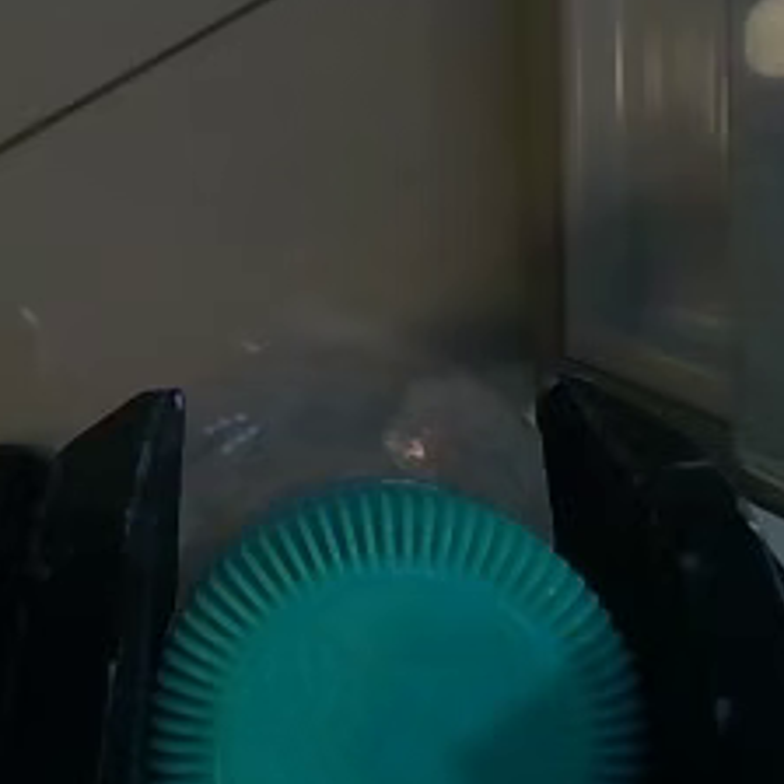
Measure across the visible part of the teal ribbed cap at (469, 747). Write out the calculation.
Real size ≈ 2.7 cm
Edges: (160, 725), (638, 759)
Size in pixels = √((638 − 160)² + (759 − 725)²) = 479 px
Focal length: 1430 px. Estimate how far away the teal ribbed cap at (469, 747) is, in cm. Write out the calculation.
Distance from the camera = focal length × real size ÷ size in pixels = 1430 × 2.7 ÷ 479 = 8.1 cm
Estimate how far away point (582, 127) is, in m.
0.664
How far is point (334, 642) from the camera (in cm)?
7.9
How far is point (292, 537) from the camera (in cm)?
8.1
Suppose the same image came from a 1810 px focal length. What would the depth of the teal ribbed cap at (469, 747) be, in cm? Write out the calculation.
Distance from the camera = focal length × real size ÷ size in pixels = 1810 × 2.7 ÷ 479 = 10.2 cm
